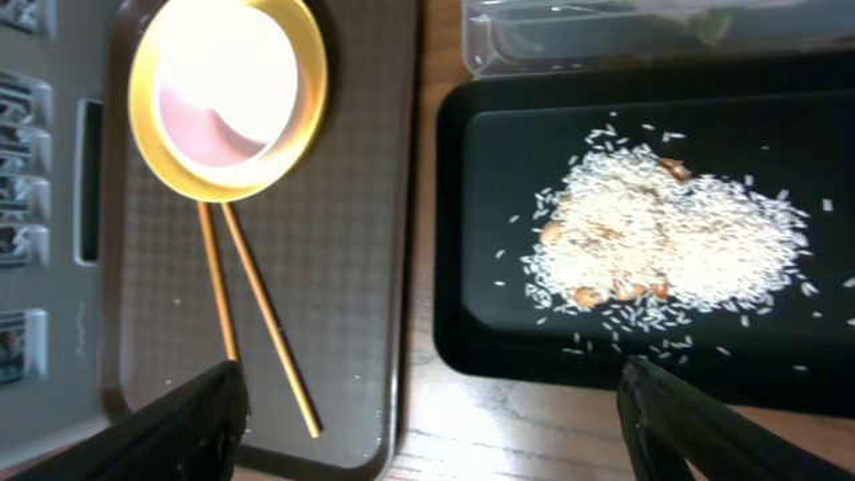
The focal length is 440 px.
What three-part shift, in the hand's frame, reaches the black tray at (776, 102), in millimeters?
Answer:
209 millimeters right, then 39 millimeters up, then 195 millimeters forward
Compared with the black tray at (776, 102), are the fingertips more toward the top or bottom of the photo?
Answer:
bottom
